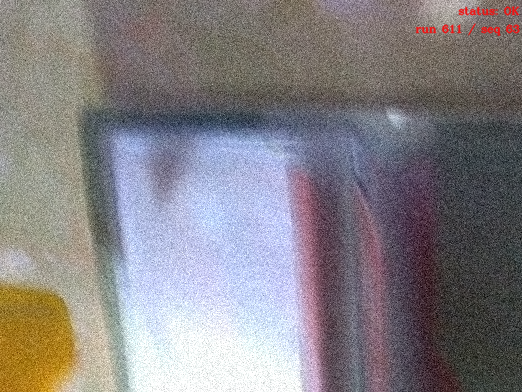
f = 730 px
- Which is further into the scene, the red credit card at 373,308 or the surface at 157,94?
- the surface at 157,94
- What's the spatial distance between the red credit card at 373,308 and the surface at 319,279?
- 0.011 metres
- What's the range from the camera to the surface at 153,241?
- 0.164 metres
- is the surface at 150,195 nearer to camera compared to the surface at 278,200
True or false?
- false
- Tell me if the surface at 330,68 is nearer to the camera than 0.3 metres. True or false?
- true
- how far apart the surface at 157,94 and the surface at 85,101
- 0.031 metres
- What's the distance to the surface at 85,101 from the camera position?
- 0.198 metres
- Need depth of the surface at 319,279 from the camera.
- 0.132 metres
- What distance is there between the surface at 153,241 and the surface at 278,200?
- 0.041 metres
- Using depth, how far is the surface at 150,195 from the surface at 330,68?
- 0.050 metres
